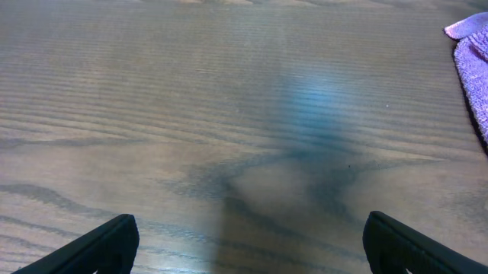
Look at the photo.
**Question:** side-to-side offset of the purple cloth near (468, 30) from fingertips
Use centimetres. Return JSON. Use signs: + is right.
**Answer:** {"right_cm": 23}

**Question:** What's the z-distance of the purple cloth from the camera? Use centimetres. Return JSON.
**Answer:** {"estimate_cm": 25}

